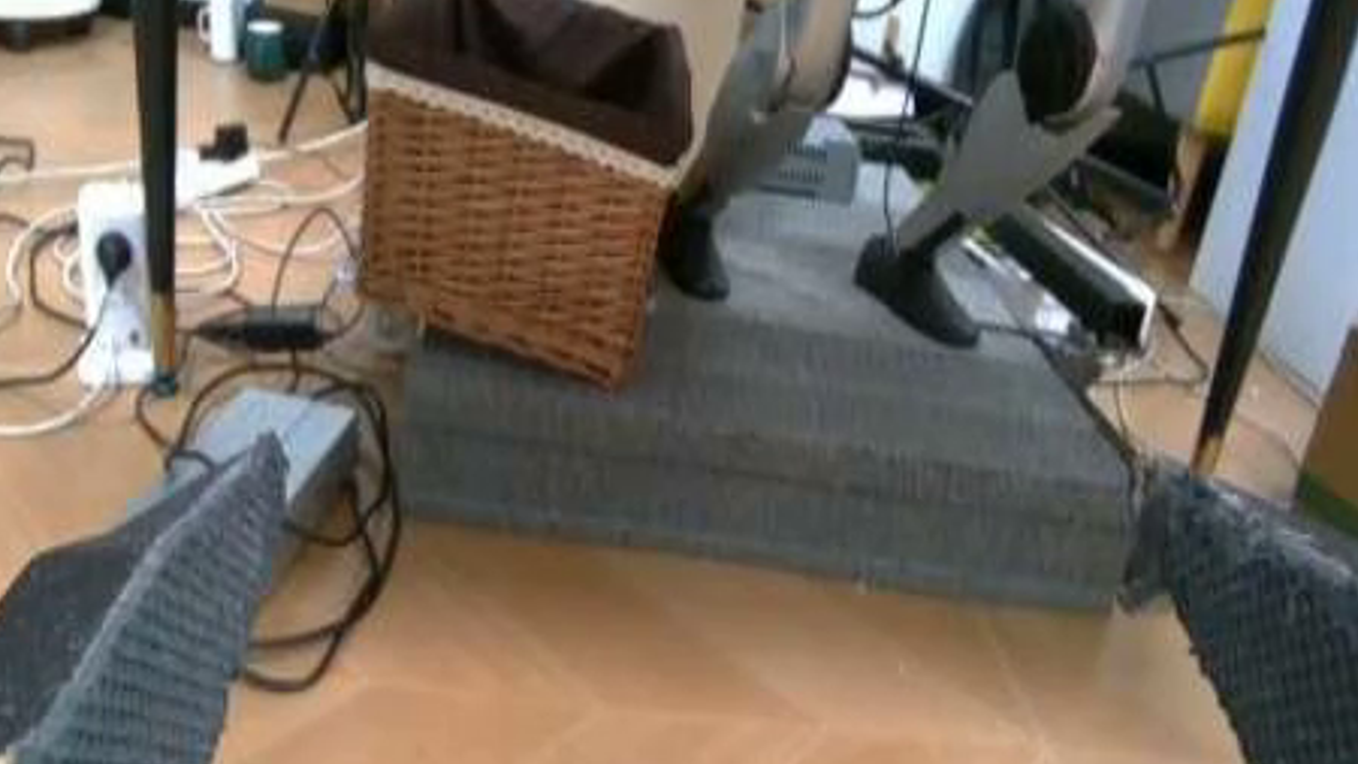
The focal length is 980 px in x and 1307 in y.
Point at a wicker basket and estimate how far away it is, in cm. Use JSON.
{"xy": [511, 224], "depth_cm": 96.3}
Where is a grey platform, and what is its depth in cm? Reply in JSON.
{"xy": [786, 427], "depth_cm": 100.1}
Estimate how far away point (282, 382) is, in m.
1.198
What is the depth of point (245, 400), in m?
1.042
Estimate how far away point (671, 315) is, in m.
1.171
